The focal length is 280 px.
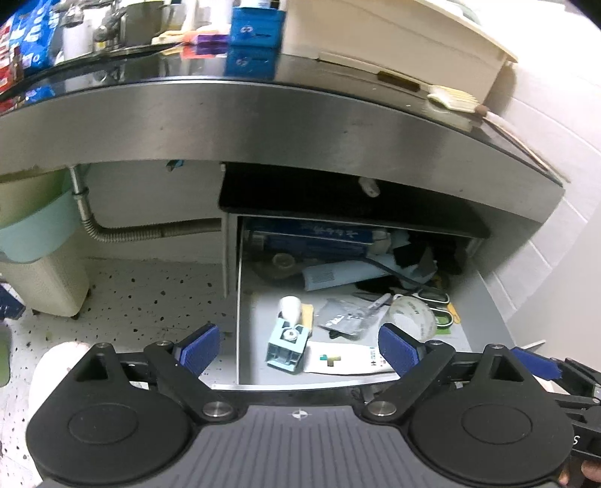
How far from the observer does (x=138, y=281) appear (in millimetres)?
897

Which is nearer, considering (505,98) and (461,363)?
(461,363)

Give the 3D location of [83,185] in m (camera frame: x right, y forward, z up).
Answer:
(-0.465, 0.443, 0.158)

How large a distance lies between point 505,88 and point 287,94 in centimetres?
47.3

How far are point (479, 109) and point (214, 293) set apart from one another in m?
0.92

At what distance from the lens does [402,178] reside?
249mm

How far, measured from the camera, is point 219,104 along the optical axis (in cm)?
18.0

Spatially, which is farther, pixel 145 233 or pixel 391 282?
pixel 145 233

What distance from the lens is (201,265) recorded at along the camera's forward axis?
100.7 cm

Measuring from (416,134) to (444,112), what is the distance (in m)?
0.09

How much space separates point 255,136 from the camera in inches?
8.03

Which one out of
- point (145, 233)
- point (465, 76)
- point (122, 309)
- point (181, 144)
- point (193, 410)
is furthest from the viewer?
point (122, 309)

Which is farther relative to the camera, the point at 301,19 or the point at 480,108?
the point at 480,108

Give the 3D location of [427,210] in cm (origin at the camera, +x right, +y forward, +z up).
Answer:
(20.3, 42.3, 8.1)

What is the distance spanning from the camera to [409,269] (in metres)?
0.46

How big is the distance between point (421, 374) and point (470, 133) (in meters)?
0.25

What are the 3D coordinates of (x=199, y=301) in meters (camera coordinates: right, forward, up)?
(-0.352, 0.901, -0.142)

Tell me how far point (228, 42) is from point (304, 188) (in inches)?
12.58

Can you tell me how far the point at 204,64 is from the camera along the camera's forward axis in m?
0.21

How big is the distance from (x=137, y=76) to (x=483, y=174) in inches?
13.74

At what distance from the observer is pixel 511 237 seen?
1.279ft

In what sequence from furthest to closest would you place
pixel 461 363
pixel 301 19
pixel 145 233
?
pixel 145 233, pixel 301 19, pixel 461 363

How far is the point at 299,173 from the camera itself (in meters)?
0.41
